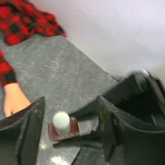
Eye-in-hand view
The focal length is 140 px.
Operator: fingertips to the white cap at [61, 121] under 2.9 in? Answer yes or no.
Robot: yes
